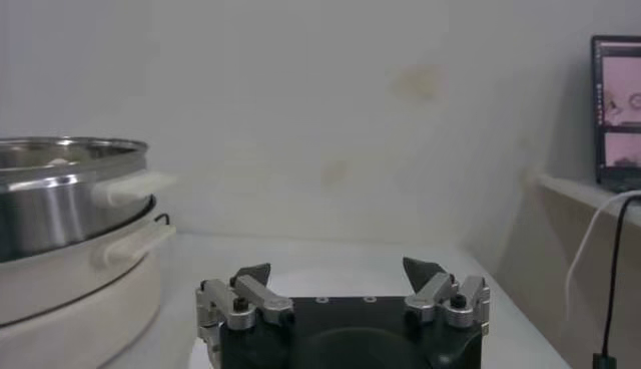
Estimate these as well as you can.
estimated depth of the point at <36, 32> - 62 cm
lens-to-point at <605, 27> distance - 60 cm
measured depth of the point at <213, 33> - 60 cm
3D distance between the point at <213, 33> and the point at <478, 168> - 57 cm
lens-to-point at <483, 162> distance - 66 cm
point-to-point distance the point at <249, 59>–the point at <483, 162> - 50 cm
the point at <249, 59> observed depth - 61 cm
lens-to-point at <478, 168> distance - 66 cm
